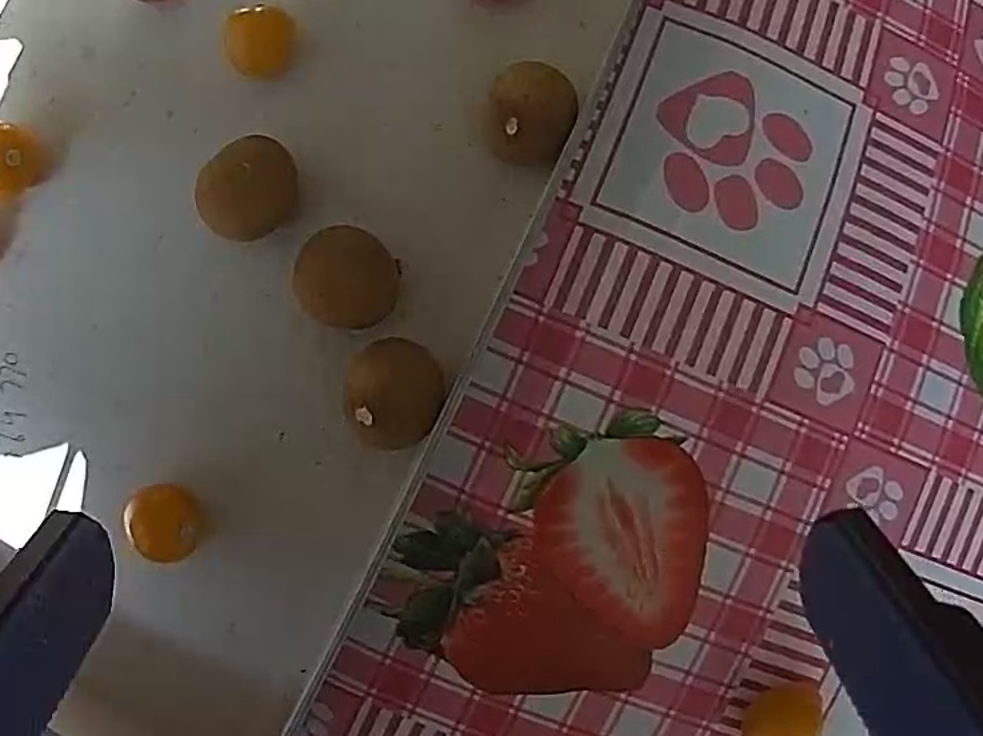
**Question:** Which direction should a lid resting on the yellow fruit seen at (x=780, y=731) be shifted in the image to cover the brown-green round fruit seen at (x=343, y=268) instead, left or right?
**Answer:** left

**Question:** Looking through the back of a transparency of this image, is the brown-green round fruit seen at (x=343, y=268) on the left or right of the yellow fruit seen at (x=780, y=731)?
**Answer:** right

